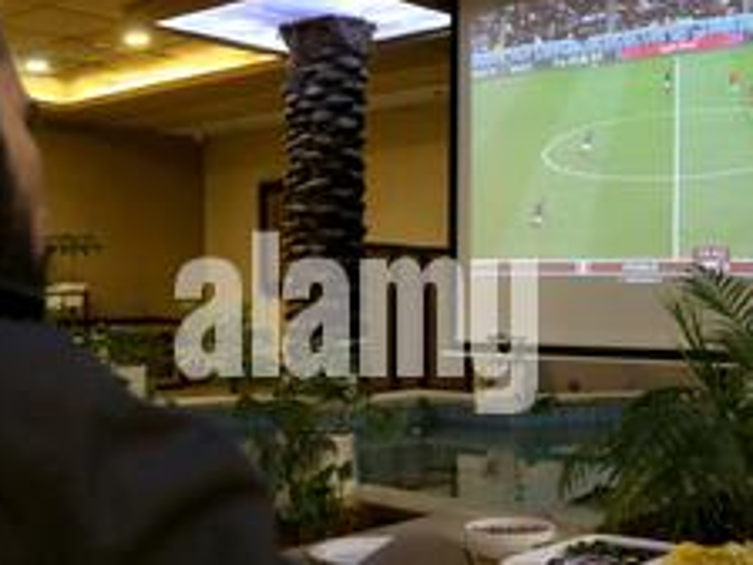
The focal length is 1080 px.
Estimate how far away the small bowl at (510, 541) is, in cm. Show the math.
Endpoints: (462, 534), (557, 534)
Physical size ≈ 16.1 cm
Apparent size = 557 - 462 = 95 px
Depth = focal length * physical size / apparent size = 1080 * 16.1 / 95 = 183.0 cm
